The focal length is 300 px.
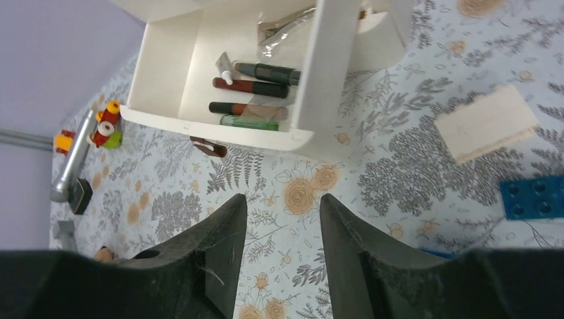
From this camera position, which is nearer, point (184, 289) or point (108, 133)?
point (184, 289)

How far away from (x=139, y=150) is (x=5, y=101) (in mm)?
437

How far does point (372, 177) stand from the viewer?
31.7 cm

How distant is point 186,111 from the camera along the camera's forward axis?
38.4 centimetres

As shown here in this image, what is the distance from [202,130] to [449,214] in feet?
0.783

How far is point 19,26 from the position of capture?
575 mm

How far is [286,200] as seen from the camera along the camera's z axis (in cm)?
37.2

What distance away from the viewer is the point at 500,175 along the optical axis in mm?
253

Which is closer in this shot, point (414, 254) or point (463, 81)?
point (414, 254)

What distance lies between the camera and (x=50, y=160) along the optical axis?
89.1cm

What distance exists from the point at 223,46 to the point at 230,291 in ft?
1.049

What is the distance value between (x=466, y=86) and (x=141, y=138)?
21.79 inches

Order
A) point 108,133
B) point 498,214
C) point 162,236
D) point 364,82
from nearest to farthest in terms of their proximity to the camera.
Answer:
point 498,214 → point 364,82 → point 162,236 → point 108,133

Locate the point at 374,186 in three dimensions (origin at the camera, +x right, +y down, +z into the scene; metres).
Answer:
(0.099, 0.029, 0.314)

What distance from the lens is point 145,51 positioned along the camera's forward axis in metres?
0.348

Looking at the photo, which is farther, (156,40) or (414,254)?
(156,40)

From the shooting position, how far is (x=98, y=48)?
25.98 inches

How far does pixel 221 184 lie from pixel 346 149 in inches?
7.94

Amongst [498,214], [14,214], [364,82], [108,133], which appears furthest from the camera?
[14,214]

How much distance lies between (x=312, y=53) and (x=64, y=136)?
789mm

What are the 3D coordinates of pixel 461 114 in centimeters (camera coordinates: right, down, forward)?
(15.5, -3.9, 25.2)

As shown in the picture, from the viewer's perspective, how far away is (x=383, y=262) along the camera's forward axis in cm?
6.3

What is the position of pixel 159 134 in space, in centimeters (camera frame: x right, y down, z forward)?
(-23.1, -4.6, 55.8)
